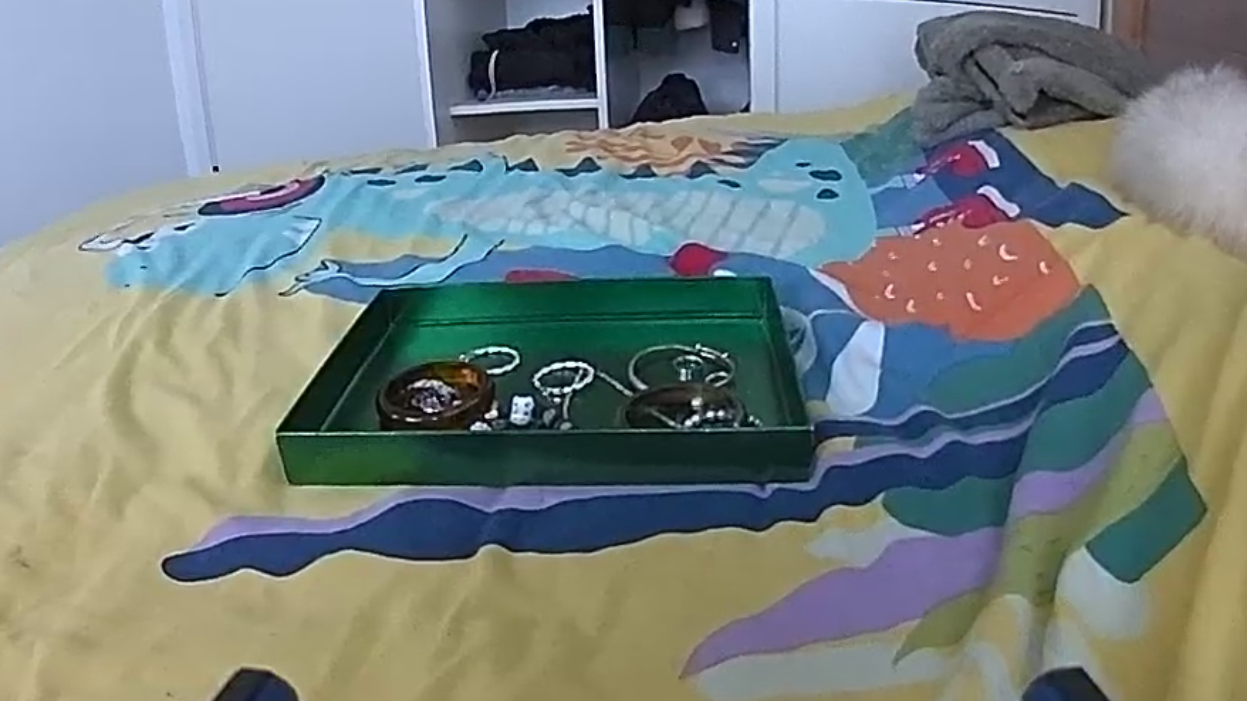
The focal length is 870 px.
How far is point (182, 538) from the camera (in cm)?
43.6
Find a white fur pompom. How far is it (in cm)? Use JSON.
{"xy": [1222, 155], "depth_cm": 47.4}
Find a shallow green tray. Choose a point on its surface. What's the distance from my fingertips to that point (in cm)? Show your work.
Where the fingertips would meet: pixel (669, 656), depth ~ 12.9 cm
Shallow green tray: pixel (330, 437), depth ~ 46.2 cm
Ahead = object depth - fingertip depth = 46.2 - 12.9 = 33.3 cm
Right of the fingertips ~ -18.6 cm
Down from the fingertips ~ -2.5 cm
Distance = sqrt(ahead**2 + right**2 + down**2) = sqrt(33.3**2 + (-18.6)**2 + (-2.5)**2) = 38.2 cm
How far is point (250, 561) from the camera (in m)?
0.417
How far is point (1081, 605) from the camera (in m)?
0.323
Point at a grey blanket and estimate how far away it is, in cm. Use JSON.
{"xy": [993, 65], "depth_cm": 89.4}
